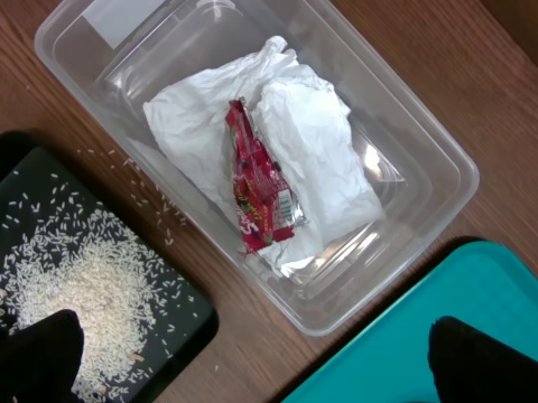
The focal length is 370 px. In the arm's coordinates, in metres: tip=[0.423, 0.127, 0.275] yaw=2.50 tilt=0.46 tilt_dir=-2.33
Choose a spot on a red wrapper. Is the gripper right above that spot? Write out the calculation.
Red wrapper: at (270, 212)
Going straight down, the gripper lands at: (242, 242)
Gap right in the image: about 0.024 m
Gap up in the image: about 0.026 m
Image right, in the arm's axes = (cos(yaw), sin(yaw)) = (cos(2.50), sin(2.50)) = (-0.801, 0.598)
Image up, in the arm's axes = (-sin(yaw), cos(yaw)) = (-0.598, -0.801)
Move = gap right * image right + gap up * image up = 0.024 * (-0.801, 0.598) + 0.026 * (-0.598, -0.801) = (-0.035, -0.006) m
Goal = tip + move = (0.423, 0.127) + (-0.035, -0.006) = (0.388, 0.121) m
Length of the move = sqrt((-0.035)^2 + (-0.006)^2) = 0.036 m
Lined up (within 0.02 m)? 0.036 >= 0.02, so no
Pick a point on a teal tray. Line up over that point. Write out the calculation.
Teal tray: at (482, 289)
Going straight down, the gripper lands at: (242, 242)
Gap right in the image: about 0.254 m
Gap up in the image: about -0.055 m
Image right, in the arm's axes = (cos(yaw), sin(yaw)) = (cos(2.50), sin(2.50)) = (-0.801, 0.598)
Image up, in the arm's axes = (-sin(yaw), cos(yaw)) = (-0.598, -0.801)
Move = gap right * image right + gap up * image up = 0.254 * (-0.801, 0.598) + (-0.055) * (-0.598, -0.801) = (-0.171, 0.196) m
Goal = tip + move = (0.423, 0.127) + (-0.171, 0.196) = (0.252, 0.323) m
Length of the move = sqrt((-0.171)^2 + 0.196^2) = 0.260 m
Lined up before the move (within 0.02 m)? 0.260 >= 0.02, so no
